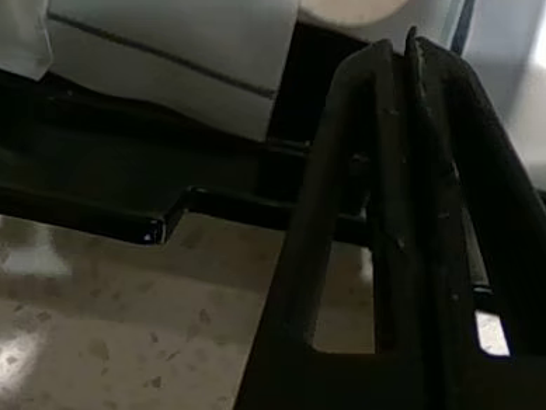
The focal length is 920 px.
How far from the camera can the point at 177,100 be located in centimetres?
15.7

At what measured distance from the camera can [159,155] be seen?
150mm

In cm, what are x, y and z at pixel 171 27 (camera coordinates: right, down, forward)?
(-1.7, -3.0, 15.1)

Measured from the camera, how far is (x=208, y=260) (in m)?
0.188

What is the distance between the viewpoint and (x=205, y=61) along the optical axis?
15.3cm

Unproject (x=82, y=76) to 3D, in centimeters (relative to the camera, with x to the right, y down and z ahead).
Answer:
(-3.2, -2.2, 15.7)

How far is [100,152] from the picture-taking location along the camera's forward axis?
147 mm

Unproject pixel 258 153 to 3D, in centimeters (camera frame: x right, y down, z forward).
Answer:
(-0.2, -0.9, 15.6)

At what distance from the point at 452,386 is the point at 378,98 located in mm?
48

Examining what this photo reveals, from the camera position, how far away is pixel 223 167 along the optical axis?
148 mm

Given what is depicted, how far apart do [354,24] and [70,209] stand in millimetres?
60

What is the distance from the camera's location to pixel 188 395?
202 mm

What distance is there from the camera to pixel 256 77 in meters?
0.154

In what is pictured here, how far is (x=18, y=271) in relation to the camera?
194mm
